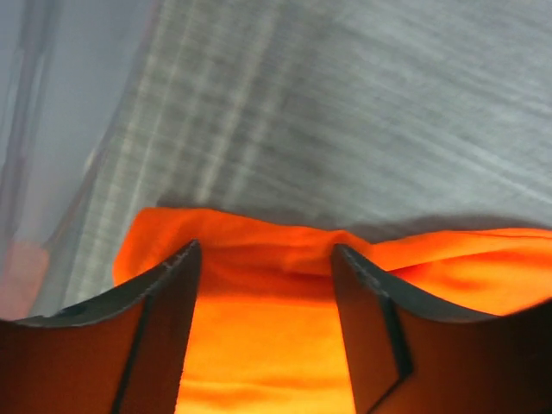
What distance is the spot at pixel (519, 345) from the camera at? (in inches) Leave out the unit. 1.8
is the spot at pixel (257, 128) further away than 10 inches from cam no
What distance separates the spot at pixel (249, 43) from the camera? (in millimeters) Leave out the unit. 133
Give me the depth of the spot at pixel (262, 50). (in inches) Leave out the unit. 5.3
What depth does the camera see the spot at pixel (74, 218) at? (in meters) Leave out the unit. 0.158
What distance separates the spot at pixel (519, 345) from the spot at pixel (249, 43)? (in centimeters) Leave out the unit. 12.9
